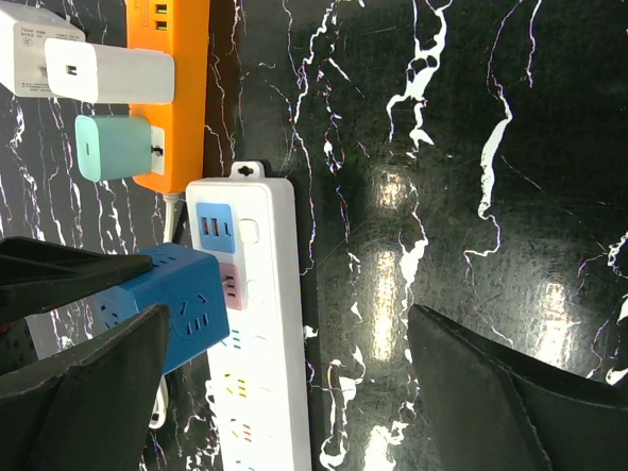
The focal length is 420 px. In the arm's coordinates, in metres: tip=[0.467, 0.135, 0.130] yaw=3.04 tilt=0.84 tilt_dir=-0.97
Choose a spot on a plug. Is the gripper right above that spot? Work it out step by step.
Plug: pixel (90, 73)
Going straight down, the gripper lands at: (408, 247)
Gap right in the image ≈ -0.155 m
Gap up in the image ≈ 0.099 m
Image right, in the arm's axes = (cos(yaw), sin(yaw)) = (cos(3.04), sin(3.04)) = (-0.995, 0.101)
Image up, in the arm's axes = (-sin(yaw), cos(yaw)) = (-0.101, -0.995)
Move = gap right × image right + gap up × image up = -0.155 × (-0.995, 0.101) + 0.099 × (-0.101, -0.995) = (0.144, -0.114) m
Target = tip + move = (0.467, 0.135) + (0.144, -0.114) = (0.611, 0.021) m
Distance to move = √(0.144² + (-0.114)²) = 0.184 m
Lined up (within 0.02 m)? 0.184 ≥ 0.02, so no
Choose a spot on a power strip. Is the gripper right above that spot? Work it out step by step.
Power strip: pixel (241, 213)
Going straight down, the gripper lands at: (408, 247)
Gap right in the image ≈ -0.100 m
Gap up in the image ≈ 0.017 m
Image right, in the arm's axes = (cos(yaw), sin(yaw)) = (cos(3.04), sin(3.04)) = (-0.995, 0.101)
Image up, in the arm's axes = (-sin(yaw), cos(yaw)) = (-0.101, -0.995)
Move = gap right × image right + gap up × image up = -0.100 × (-0.995, 0.101) + 0.017 × (-0.101, -0.995) = (0.098, -0.027) m
Target = tip + move = (0.467, 0.135) + (0.098, -0.027) = (0.565, 0.108) m
Distance to move = √(0.098² + (-0.027)²) = 0.102 m
Lined up (within 0.02 m)? 0.102 ≥ 0.02, so no
